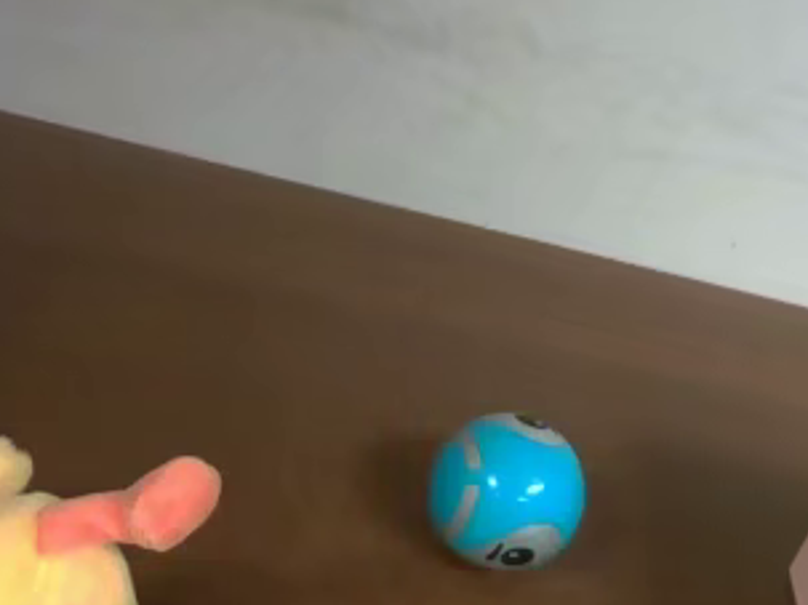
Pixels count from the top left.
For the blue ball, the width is 2 in.
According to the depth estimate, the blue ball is 12 in from the camera.
